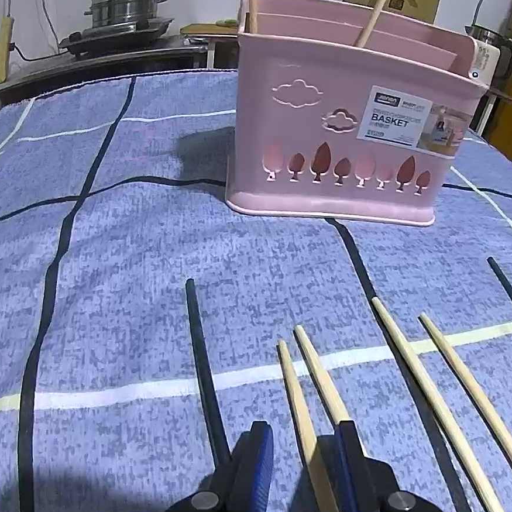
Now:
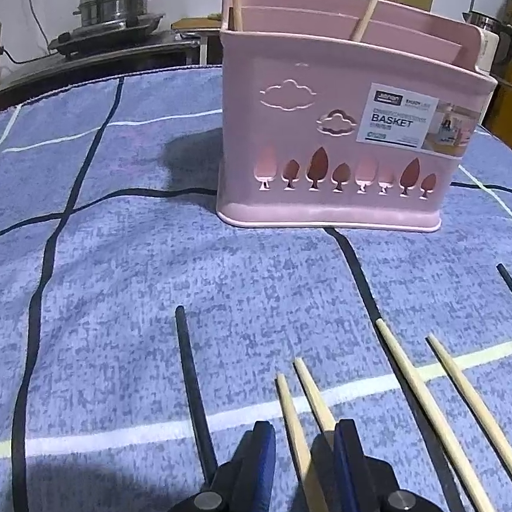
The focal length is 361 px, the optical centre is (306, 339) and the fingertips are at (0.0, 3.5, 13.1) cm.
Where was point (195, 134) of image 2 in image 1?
[205, 131]
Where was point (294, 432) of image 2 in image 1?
[293, 392]
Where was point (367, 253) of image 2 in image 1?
[365, 241]
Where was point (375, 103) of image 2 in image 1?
[375, 104]
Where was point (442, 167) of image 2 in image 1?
[435, 165]
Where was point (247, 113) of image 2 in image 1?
[258, 110]
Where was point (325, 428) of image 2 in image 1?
[323, 391]
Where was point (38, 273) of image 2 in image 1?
[54, 246]
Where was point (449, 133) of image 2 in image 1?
[442, 133]
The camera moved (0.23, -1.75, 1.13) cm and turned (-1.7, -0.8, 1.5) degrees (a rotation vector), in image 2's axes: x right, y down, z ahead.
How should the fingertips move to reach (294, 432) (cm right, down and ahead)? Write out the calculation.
In image 1: (293, 392)
Lens distortion: small
Without the rotation = (293, 392) rotated by (1.7, 0.8, -1.5) degrees = (299, 381)
Disparity in y = 381 - 432 = -51 px
Pixels from centre = 381 - 339 = 42 px
Depth = (focal length · move down - pixels from centre · move ahead) / disparity = (361 · (-1.75) - 42 · 1.13) / (-51) = (-631.75 - 47.46) / (-51) = -679.21 / (-51) = 13.3 cm
Right of the camera = (x - centre x) · depth / focal length = (294 - 306) · 13.3 / 361 = -0.4 cm
Down from the camera = (y - centre y) · depth / focal length = (432 - 339) · 13.3 / 361 = 3.4 cm
From the fingertips = (right, down, depth) - fingertips = (-0.4, 3.4, 13.3) - (0.0, 3.5, 13.1) = (-0.4, -0.1, 0.2) cm
Between the fingers? yes
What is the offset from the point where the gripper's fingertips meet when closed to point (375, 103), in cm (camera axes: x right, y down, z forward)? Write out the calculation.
In image 1: (375, 104)
Lens distortion: too large to triangulate
Depth by eye ≈ 14.7 cm
Right of the camera ≈ 3.4 cm
Down from the camera ≈ -11.5 cm
From the fingertips = (right, down, depth) - fingertips = (3.4, -11.5, 14.7) - (0.0, 3.5, 13.1) = (3.4, -15.0, 1.6) cm
Between the fingers? no
